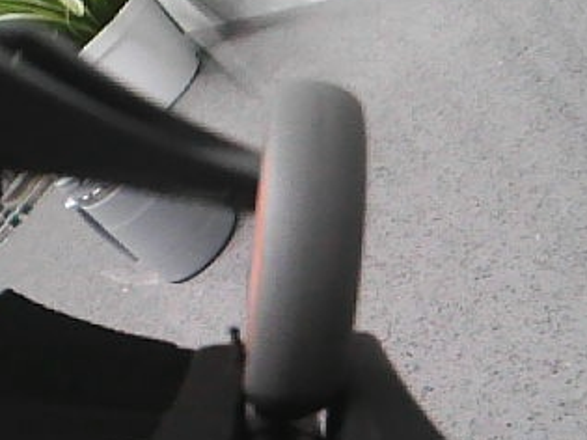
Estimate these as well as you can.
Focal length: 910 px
What is the direct line distance between the scissors at <304, 237> and the white pot at <150, 53> in centimetres? 105.6 cm
What distance separates the white pot at <150, 53> from the camera in centimetres? 110.8 cm
Of point <586, 330> and the scissors at <304, 237>, is the latter farther from the camera? Reply YES or NO. NO
Which object has the greater depth, point <19, 321> or point <256, 276>? point <19, 321>
Measure how far point <341, 286> and point <586, 330> are from each other. [centimetres] 39.4 cm
Is point <479, 82> nearer than 49 cm to the camera or not? Reply YES or NO. NO
